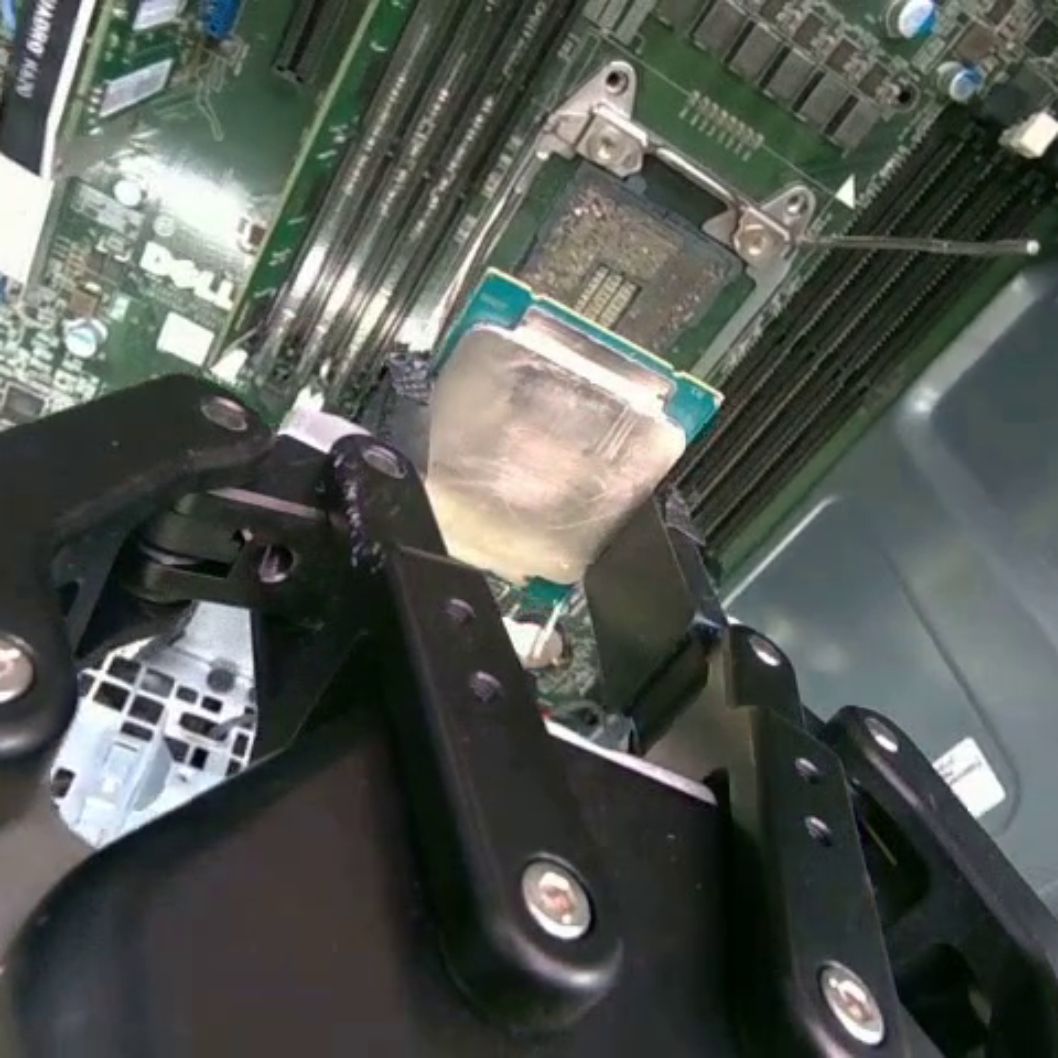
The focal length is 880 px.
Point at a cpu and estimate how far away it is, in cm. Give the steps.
Location: (552, 441)
Endpoints: (430, 385), (638, 501)
Span in pixels = sqrt((638 - 430)^2 + (501 - 385)^2) = 238 px
Real span: about 4.1 cm
Depth = focal length * real span / span in pixels = 880 * 4.1 / 238 = 15.2 cm
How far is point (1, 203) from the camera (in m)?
0.217
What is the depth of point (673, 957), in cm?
7.1
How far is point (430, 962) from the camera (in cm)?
6.1
